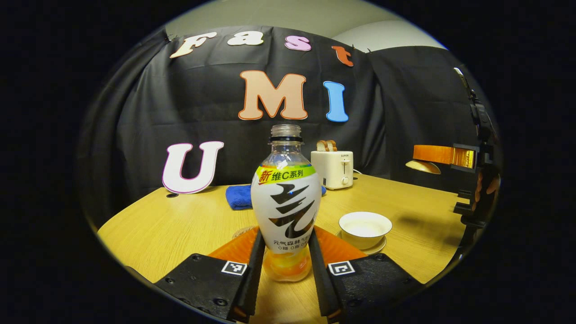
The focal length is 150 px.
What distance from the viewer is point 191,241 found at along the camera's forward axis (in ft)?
0.636

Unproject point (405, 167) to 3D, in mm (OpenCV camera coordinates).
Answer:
(805, 23, 745)

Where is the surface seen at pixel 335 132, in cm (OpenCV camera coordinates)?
(28.1, -21.6, 80.1)

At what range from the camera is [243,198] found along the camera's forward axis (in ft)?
1.301

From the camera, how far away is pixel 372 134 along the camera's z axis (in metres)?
0.779

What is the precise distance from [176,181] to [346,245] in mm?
648

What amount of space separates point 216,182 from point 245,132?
31.7cm

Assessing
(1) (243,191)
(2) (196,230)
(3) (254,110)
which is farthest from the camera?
(3) (254,110)

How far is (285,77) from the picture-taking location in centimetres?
69.5

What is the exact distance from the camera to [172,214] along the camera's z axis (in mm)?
283

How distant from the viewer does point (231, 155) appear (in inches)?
26.23

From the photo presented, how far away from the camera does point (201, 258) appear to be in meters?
0.062

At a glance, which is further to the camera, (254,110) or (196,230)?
(254,110)

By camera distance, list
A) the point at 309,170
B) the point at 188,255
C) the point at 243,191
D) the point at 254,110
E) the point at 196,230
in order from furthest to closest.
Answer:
the point at 254,110
the point at 243,191
the point at 196,230
the point at 188,255
the point at 309,170

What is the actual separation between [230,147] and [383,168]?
0.946 meters

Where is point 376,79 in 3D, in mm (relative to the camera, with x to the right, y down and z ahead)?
(726, -784, 806)

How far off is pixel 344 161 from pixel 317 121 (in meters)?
0.383

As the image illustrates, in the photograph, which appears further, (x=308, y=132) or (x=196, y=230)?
(x=308, y=132)

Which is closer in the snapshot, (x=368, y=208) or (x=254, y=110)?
(x=368, y=208)

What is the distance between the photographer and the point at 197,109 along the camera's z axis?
1.903 feet

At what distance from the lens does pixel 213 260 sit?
63 millimetres

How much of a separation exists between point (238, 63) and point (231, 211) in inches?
34.59

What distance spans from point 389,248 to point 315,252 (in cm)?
18.9
